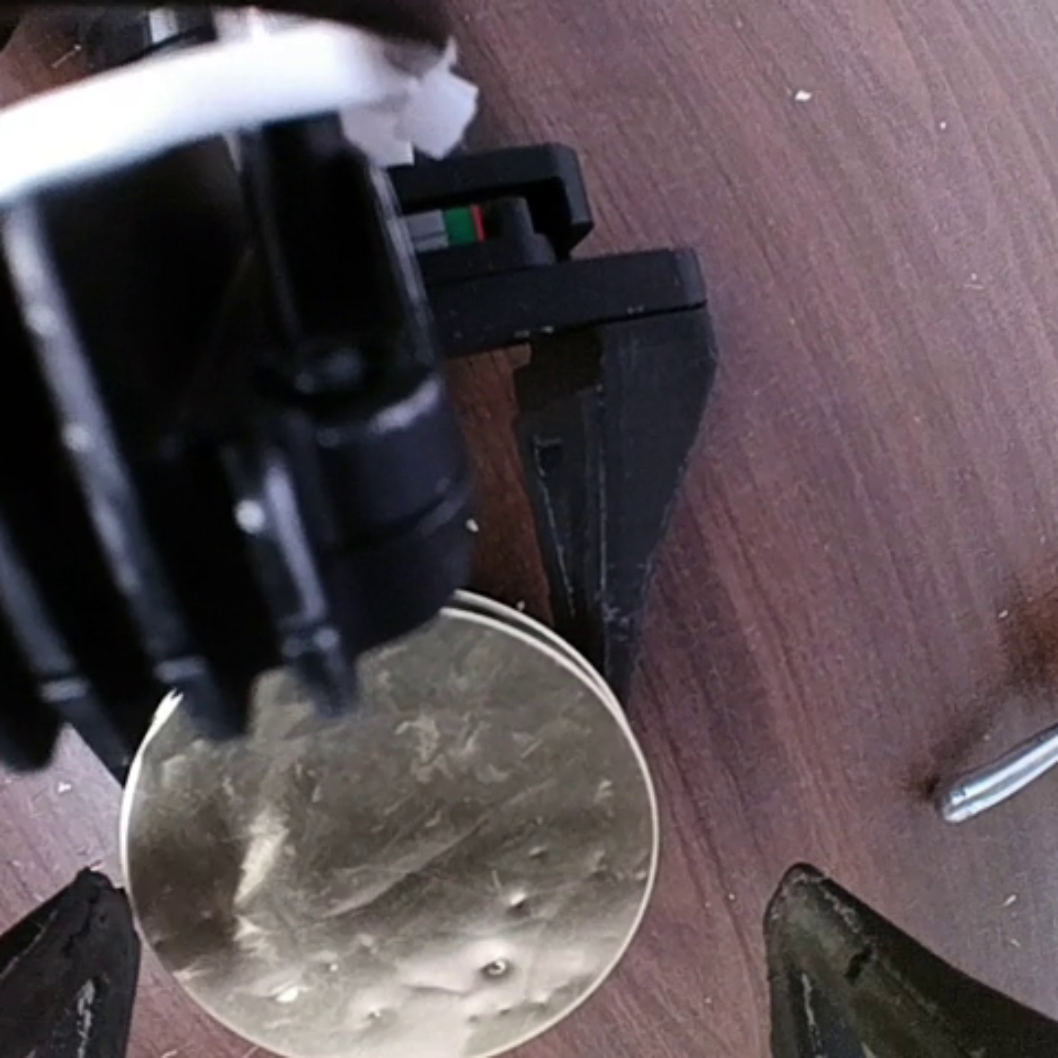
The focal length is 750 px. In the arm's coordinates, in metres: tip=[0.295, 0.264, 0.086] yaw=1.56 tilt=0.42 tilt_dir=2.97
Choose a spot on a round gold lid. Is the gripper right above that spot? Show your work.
Round gold lid: at (417, 876)
Going straight down, the gripper lands at: (442, 888)
Gap right in the image ≈ -0.004 m
Gap up in the image ≈ 0.002 m
Image right, in the arm's axes = (cos(yaw), sin(yaw)) = (cos(1.56), sin(1.56)) = (0.011, 1.000)
Image up, in the arm's axes = (-sin(yaw), cos(yaw)) = (-1.000, 0.011)
Move = gap right · image right + gap up · image up = -0.004 · (0.011, 1.000) + 0.002 · (-1.000, 0.011) = (-0.002, -0.004) m
Target = tip + move = (0.295, 0.264) + (-0.002, -0.004) = (0.293, 0.260) m
Length of the move = √((-0.002)² + (-0.004)²) = 0.004 m
Lined up (within 0.02 m)? 0.004 < 0.02, so yes
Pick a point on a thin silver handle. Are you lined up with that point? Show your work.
Thin silver handle: at (986, 787)
Going straight down, the gripper lands at: (442, 888)
Gap right in the image ≈ 0.159 m
Gap up in the image ≈ -0.023 m (measured in the arm's xy plane; from this camera angle, the point appears above the landing spot)
Image right, in the arm's axes = (cos(yaw), sin(yaw)) = (cos(1.56), sin(1.56)) = (0.011, 1.000)
Image up, in the arm's axes = (-sin(yaw), cos(yaw)) = (-1.000, 0.011)
Move = gap right · image right + gap up · image up = 0.159 · (0.011, 1.000) + (-0.023) · (-1.000, 0.011) = (0.025, 0.159) m
Target = tip + move = (0.295, 0.264) + (0.025, 0.159) = (0.320, 0.423) m
Length of the move = √(0.025² + 0.159²) = 0.161 m
Lined up (within 0.02 m)? 0.161 ≥ 0.02, so no
